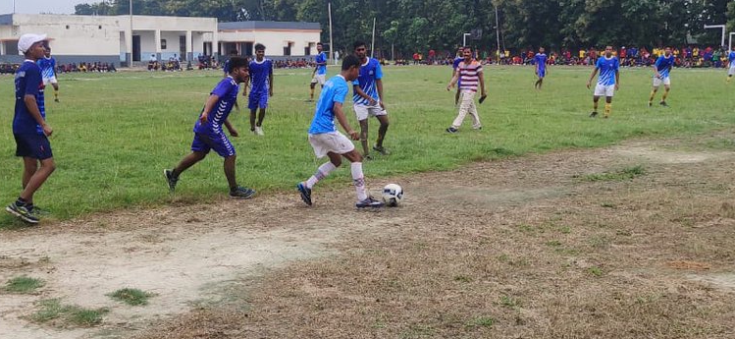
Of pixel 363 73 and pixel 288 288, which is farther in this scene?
pixel 363 73

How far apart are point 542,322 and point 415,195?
15.7 feet

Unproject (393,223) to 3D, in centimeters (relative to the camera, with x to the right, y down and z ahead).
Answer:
(27, 55, 811)

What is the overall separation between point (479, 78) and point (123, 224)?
9881mm

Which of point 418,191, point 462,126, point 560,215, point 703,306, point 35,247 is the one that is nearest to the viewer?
point 703,306

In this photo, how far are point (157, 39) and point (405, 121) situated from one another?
60.7 metres

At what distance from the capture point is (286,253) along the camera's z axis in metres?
6.85

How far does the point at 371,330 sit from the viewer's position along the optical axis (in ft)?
16.1

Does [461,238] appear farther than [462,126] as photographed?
No

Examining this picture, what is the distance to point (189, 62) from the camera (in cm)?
6992

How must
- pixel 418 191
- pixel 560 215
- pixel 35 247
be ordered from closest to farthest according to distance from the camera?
1. pixel 35 247
2. pixel 560 215
3. pixel 418 191

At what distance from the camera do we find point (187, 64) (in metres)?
69.3

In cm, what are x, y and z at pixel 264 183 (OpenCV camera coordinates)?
(-135, 18, 1021)

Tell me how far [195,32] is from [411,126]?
64.7 metres

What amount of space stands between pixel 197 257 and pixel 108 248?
0.96 meters

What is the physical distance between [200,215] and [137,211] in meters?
0.75

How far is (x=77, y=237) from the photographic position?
7.42 metres

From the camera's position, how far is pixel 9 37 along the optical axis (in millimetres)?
66220

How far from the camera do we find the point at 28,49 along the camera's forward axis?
783cm

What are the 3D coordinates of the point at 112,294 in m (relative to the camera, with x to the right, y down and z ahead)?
(-1.85, 0.90, 5.59)

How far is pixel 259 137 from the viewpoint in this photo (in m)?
14.9

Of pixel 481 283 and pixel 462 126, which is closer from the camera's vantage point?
pixel 481 283

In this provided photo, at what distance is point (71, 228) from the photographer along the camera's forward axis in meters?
7.80
